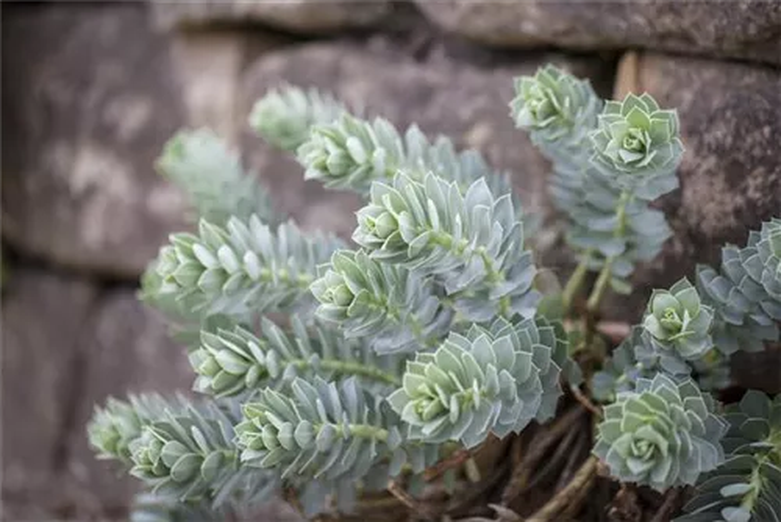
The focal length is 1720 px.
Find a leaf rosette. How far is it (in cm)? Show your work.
Location: (453, 243)
Edges: (370, 194), (538, 293)
Apparent size = sqrt((538 - 370)^2 + (293 - 194)^2) = 195 px
Real size: about 8.7 cm
Distance from the camera = focal length * real size / apparent size = 1720 * 8.7 / 195 = 76.7 cm
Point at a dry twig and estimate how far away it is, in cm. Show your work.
Location: (538, 454)
Edges: (502, 504), (574, 408)
Apparent size = sqrt((574 - 502)^2 + (504 - 408)^2) = 120 px
Real size: about 6.1 cm
Distance from the camera = focal length * real size / apparent size = 1720 * 6.1 / 120 = 87.4 cm
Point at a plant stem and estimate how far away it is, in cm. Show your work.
Location: (609, 260)
Edges: (592, 314), (628, 193)
Apparent size = sqrt((628 - 592)^2 + (314 - 193)^2) = 126 px
Real size: about 6.6 cm
Distance from the camera = focal length * real size / apparent size = 1720 * 6.6 / 126 = 90.1 cm
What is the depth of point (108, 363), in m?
1.31
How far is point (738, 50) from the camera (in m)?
0.89
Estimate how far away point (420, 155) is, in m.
0.88
